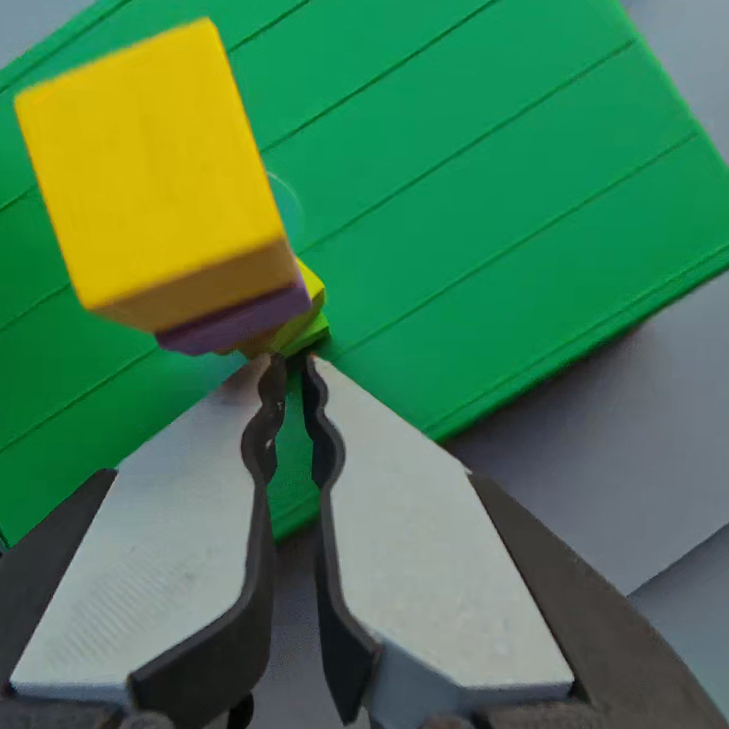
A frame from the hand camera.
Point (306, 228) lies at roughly 192 millimetres from the camera.
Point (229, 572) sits 73 millimetres from the camera.
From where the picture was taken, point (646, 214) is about 198 millimetres away.
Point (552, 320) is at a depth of 194 millimetres.
